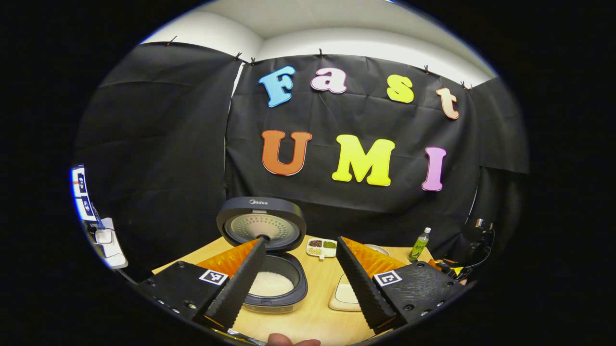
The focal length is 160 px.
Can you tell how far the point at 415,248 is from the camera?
Roughly 48.6 cm
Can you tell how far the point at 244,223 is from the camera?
Roughly 34.4 cm
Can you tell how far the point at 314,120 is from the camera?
Roughly 85.2 cm
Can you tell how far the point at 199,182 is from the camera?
Roughly 81.2 cm
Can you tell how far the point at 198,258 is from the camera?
Roughly 39.9 cm
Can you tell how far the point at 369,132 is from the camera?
Roughly 76.6 cm
